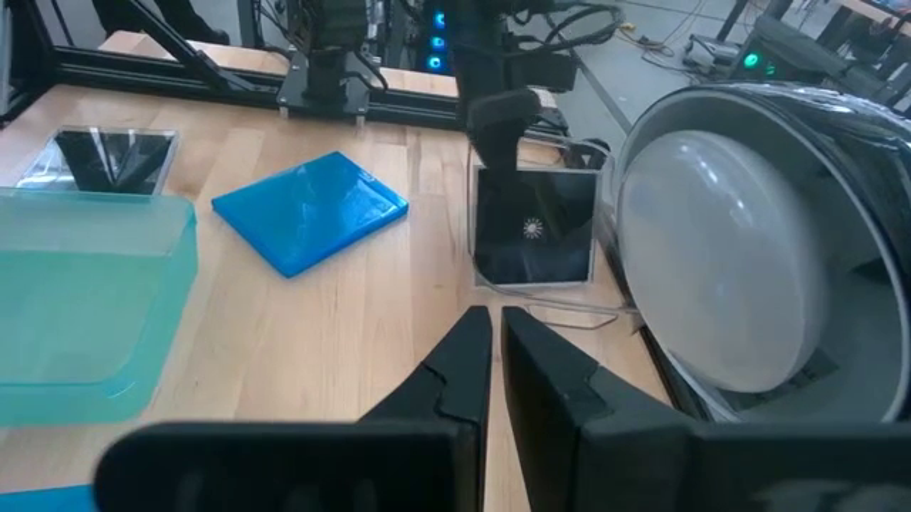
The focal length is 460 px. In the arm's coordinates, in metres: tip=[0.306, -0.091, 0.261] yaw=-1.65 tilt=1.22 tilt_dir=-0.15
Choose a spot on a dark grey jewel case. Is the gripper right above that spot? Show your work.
Dark grey jewel case: at (534, 229)
Where the gripper would land: below the picture
Error right in the picture ≈ 0.108 m
Error up in the picture ≈ 0.303 m
Picture right, in the arm's axes = (cos(yaw), sin(yaw)) = (cos(-1.65), sin(-1.65)) = (-0.079, -0.997)
Picture up, in the arm's axes = (-sin(yaw), cos(yaw)) = (0.997, -0.079)
Move = error right * picture right + error up * picture up = 0.108 * (-0.079, -0.997) + 0.303 * (0.997, -0.079) = (0.294, -0.132) m
Goal = tip + move = (0.306, -0.091) + (0.294, -0.132) = (0.600, -0.223) m
Distance to move = sqrt(0.294^2 + (-0.132)^2) = 0.322 m
Lined up (within 0.02 m)? 0.322 >= 0.02, so no
